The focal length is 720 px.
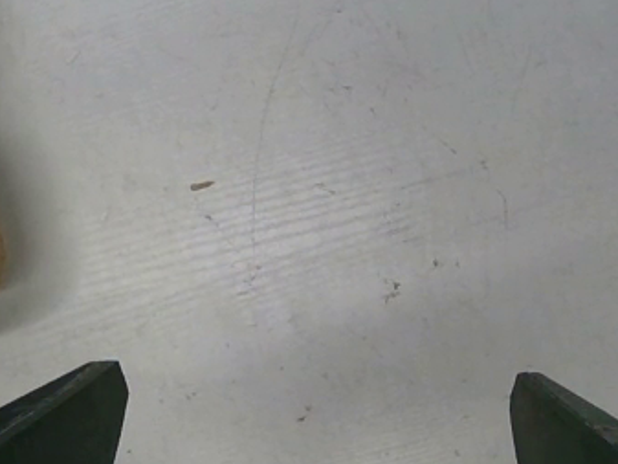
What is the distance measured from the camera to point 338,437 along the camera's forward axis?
1.208 feet

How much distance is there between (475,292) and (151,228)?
0.562ft

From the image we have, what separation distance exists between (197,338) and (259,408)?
1.91 inches

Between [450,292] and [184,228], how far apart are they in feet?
0.464

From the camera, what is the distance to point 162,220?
37.9 cm

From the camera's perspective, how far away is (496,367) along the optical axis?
1.205 ft

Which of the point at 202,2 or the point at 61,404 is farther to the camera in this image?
the point at 202,2

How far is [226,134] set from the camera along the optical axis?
380 mm

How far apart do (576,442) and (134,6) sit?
0.343m

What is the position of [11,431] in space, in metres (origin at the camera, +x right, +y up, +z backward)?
(-0.043, -0.029, -0.103)

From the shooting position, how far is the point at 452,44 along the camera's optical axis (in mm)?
379

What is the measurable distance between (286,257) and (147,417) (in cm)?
11.1

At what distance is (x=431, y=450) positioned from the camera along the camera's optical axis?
36.6cm

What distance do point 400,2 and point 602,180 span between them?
5.46 inches

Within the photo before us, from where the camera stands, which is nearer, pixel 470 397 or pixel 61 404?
pixel 61 404

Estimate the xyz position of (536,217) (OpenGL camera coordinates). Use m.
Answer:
(0.118, 0.007, -0.371)

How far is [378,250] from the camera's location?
37.3 cm

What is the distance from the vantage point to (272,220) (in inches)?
14.83

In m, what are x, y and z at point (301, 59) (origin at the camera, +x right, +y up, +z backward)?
(-0.003, 0.088, -0.381)

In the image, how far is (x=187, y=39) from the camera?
38.4 centimetres

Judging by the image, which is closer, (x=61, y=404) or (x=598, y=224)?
(x=61, y=404)
